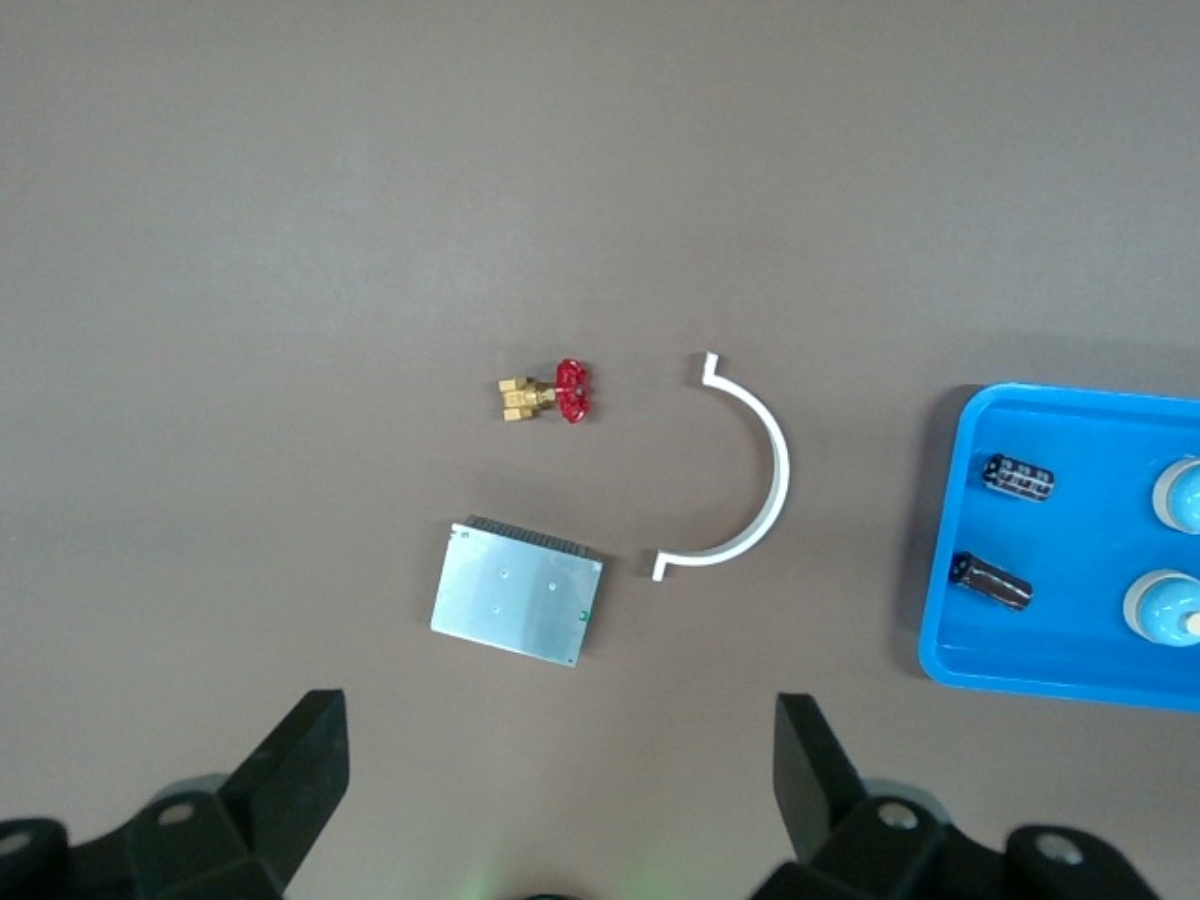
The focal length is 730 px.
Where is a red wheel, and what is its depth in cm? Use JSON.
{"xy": [572, 383], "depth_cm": 58.1}
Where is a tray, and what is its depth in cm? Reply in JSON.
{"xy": [1084, 542], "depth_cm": 62.6}
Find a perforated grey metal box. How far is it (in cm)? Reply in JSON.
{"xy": [518, 585], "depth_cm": 61.5}
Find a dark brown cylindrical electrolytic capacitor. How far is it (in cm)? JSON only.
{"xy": [972, 572], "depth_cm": 61.0}
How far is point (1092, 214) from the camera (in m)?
0.581
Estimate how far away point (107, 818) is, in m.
0.710
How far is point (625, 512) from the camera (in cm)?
64.0
